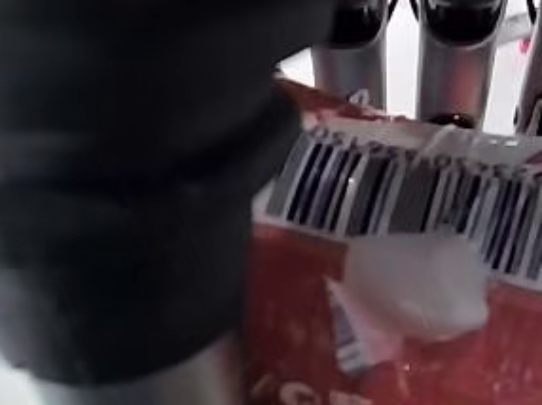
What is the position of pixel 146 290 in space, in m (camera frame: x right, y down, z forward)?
(-0.013, 0.009, 0.062)

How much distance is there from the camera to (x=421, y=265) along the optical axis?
8.6 centimetres

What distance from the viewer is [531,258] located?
0.270 ft

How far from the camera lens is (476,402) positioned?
79mm

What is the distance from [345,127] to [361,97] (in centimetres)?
6.0

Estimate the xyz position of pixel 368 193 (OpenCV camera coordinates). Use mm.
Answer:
(16, -1, 93)

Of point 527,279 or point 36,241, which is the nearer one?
point 36,241

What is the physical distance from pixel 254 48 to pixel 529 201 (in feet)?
0.17

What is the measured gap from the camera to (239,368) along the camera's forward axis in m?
0.08

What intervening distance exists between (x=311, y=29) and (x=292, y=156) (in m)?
0.03

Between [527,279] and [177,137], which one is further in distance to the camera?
[527,279]

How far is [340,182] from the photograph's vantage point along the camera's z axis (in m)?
0.10

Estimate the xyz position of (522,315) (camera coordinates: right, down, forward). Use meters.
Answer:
(0.038, 0.017, 0.081)

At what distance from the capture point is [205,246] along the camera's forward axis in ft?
0.20

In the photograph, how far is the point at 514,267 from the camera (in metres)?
0.08

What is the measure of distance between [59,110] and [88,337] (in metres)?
0.03

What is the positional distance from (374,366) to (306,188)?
0.102 ft

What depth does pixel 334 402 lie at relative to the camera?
86 mm

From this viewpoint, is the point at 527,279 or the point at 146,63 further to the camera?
the point at 527,279

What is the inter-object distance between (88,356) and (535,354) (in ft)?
0.20

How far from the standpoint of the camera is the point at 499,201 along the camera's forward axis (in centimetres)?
8.7
